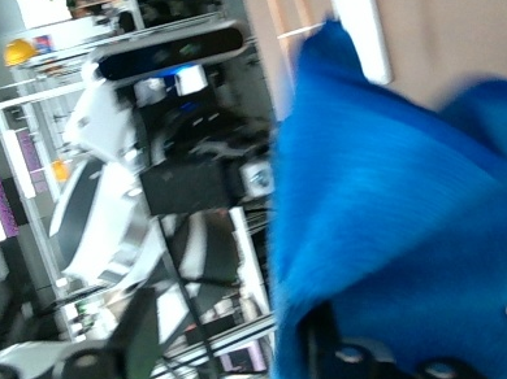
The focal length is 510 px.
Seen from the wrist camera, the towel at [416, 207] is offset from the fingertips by 0.05m right.
